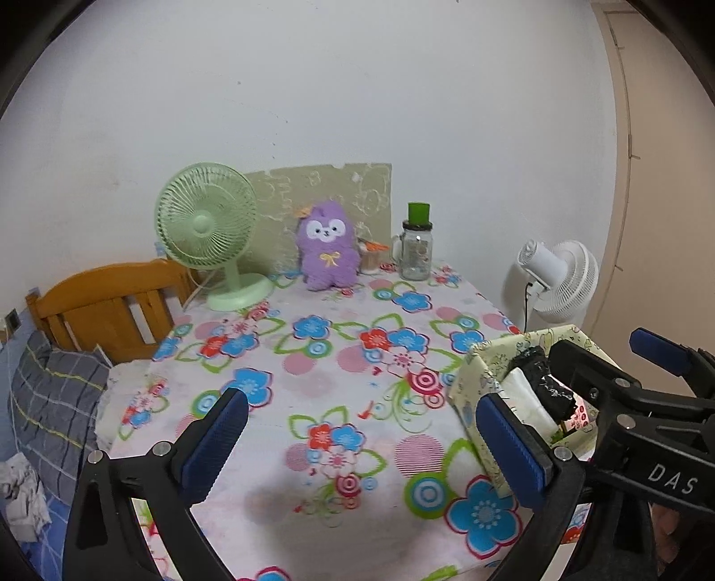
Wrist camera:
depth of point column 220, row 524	19.2 cm
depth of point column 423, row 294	60.6 cm
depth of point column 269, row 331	49.5 cm
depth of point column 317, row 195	65.9 cm
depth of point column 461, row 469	25.4 cm
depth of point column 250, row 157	57.2 cm
